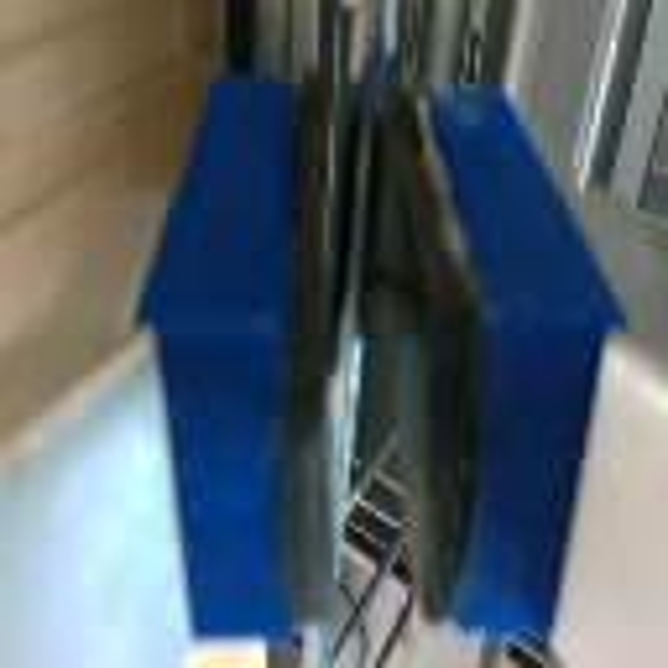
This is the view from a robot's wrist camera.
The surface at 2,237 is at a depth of 132 mm.
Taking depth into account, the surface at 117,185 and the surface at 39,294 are 27 mm apart.
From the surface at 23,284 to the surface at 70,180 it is 20 mm.
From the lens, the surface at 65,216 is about 145 mm away.
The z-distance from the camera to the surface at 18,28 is 126 mm.
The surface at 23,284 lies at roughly 139 mm from the camera.
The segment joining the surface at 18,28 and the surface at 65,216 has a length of 31 mm.
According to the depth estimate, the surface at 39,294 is 143 mm from the camera.
